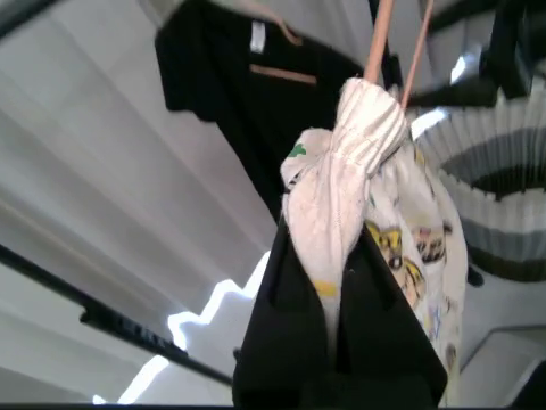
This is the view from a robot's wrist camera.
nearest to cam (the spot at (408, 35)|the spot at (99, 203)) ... the spot at (99, 203)
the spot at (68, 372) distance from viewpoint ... 1248 mm
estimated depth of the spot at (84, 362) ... 1259 mm
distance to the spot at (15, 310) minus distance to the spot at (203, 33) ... 491 mm
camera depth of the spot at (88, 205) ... 1024 mm
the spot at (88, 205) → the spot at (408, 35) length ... 1210 mm
